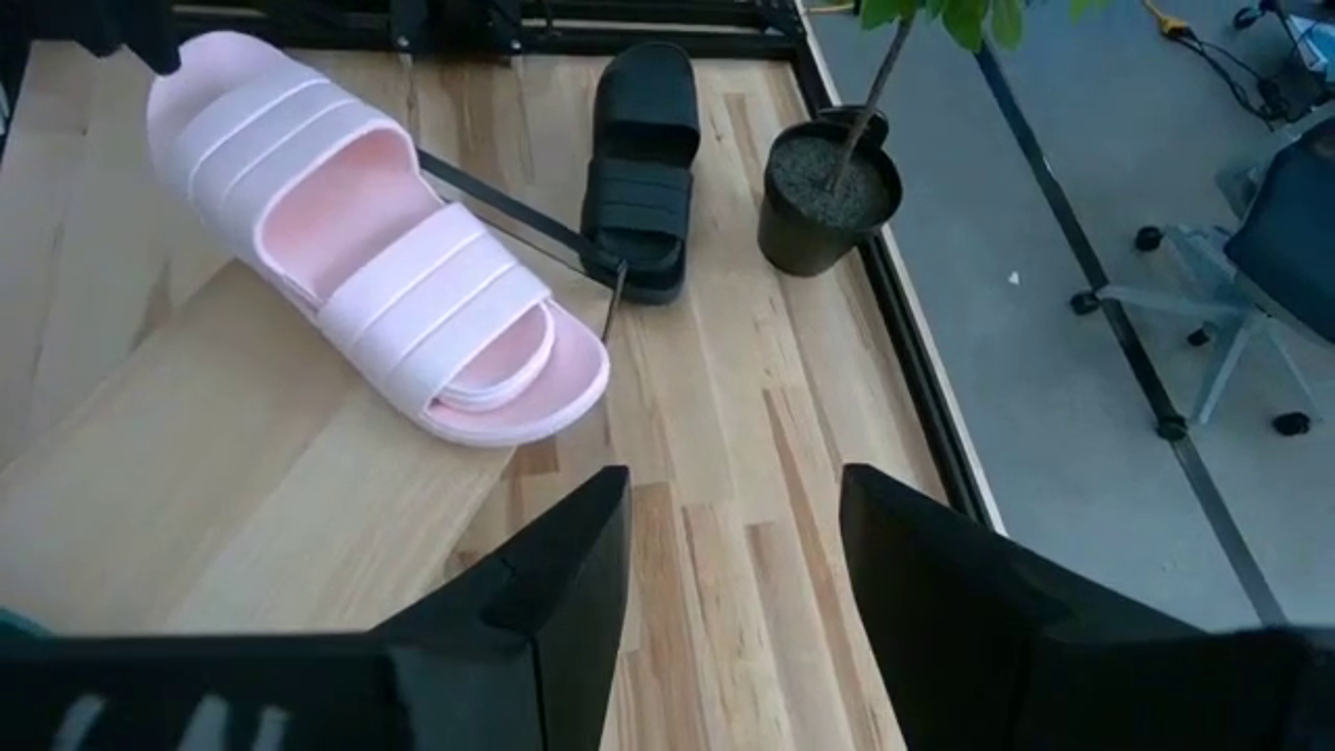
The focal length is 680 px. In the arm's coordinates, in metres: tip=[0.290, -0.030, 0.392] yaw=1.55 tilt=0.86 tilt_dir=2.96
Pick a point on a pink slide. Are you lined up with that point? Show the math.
Pink slide: pixel (284, 157)
Going straight down, the gripper lands at: (588, 677)
Gap right in the image: about -0.170 m
Gap up in the image: about 0.202 m
Image right, in the arm's axes = (cos(yaw), sin(yaw)) = (cos(1.55), sin(1.55)) = (0.021, 1.000)
Image up, in the arm's axes = (-sin(yaw), cos(yaw)) = (-1.000, 0.021)
Move = gap right * image right + gap up * image up = -0.170 * (0.021, 1.000) + 0.202 * (-1.000, 0.021) = (-0.206, -0.166) m
Goal = tip + move = (0.290, -0.030) + (-0.206, -0.166) = (0.084, -0.196) m
Length of the move = sqrt((-0.206)^2 + (-0.166)^2) = 0.265 m
Lined up (within 0.02 m)? 0.265 >= 0.02, so no
